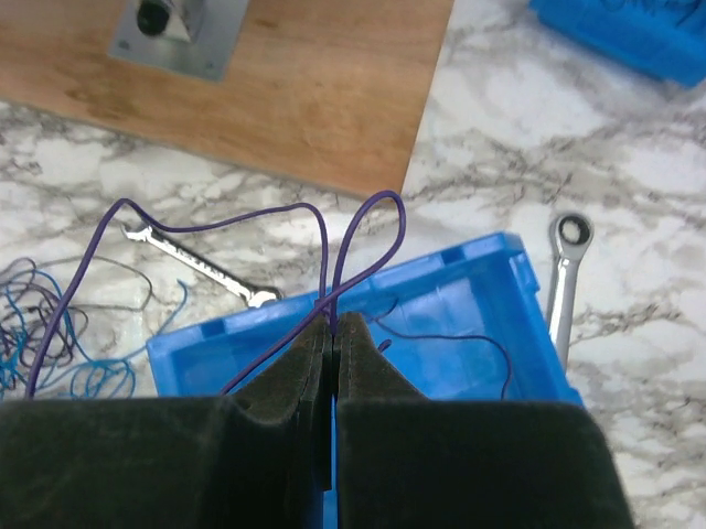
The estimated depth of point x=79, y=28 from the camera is 36.4cm.
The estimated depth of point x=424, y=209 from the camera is 35.9cm.
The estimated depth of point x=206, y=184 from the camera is 35.8cm.
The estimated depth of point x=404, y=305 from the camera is 34.5cm.
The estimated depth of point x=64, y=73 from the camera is 35.8cm.
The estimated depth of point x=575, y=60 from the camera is 38.5cm.
